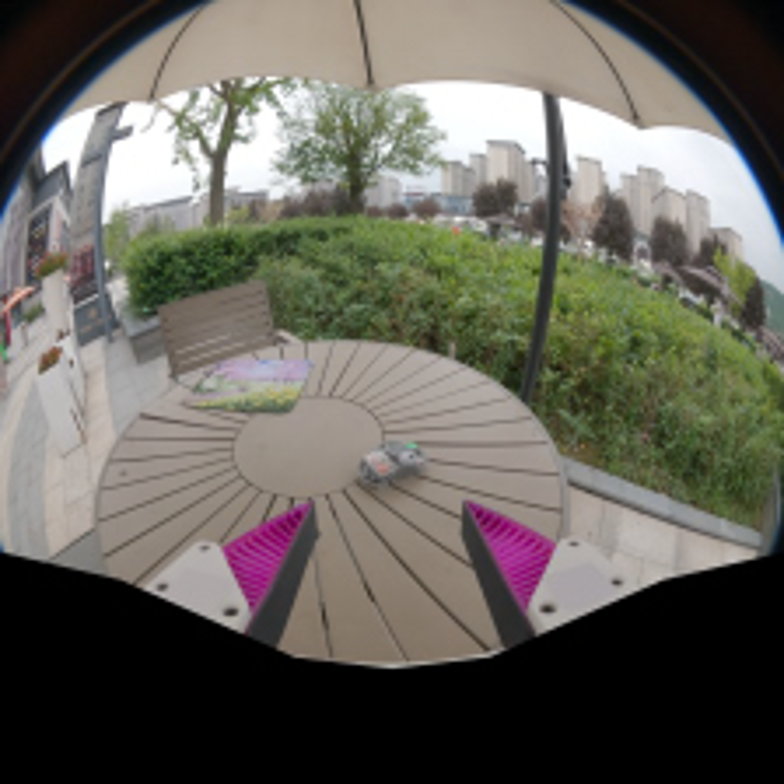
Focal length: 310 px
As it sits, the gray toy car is 29 mm tall.
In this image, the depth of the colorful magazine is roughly 619 mm.
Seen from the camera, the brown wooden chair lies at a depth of 1041 mm.
